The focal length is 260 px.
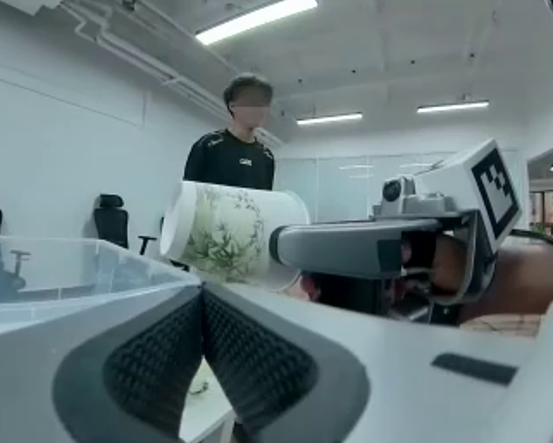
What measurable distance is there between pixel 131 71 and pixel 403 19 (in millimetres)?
3727

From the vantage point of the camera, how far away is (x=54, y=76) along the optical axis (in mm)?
1684

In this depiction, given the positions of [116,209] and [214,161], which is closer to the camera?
[214,161]

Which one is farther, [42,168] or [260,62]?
[260,62]

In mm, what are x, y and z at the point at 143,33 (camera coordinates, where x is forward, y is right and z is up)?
(2286, -1503, 2236)

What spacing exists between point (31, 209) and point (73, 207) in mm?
442

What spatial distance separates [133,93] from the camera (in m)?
2.623

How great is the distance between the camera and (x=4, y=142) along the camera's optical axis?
4.628 feet

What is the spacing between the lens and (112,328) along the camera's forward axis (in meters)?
0.071

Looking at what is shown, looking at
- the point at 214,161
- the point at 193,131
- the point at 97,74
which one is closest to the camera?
the point at 214,161

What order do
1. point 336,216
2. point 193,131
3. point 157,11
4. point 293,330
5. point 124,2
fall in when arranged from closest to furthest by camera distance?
point 293,330 → point 124,2 → point 157,11 → point 193,131 → point 336,216

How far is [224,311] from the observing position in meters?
0.099

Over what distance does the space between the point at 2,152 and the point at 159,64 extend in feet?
6.210

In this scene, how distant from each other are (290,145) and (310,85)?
4.941 feet

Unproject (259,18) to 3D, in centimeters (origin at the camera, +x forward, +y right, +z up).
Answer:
(178.7, -5.3, 169.3)

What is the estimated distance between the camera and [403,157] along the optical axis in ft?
16.476

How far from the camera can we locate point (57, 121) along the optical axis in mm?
1837

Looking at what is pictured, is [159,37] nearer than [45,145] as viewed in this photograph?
No

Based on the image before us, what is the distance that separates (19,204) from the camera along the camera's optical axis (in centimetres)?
164.9

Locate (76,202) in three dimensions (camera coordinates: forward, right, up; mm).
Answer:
(2191, -2041, 105)

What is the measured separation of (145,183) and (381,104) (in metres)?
4.965

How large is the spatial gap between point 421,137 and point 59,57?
6057 millimetres

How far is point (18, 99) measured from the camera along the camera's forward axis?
1.423m
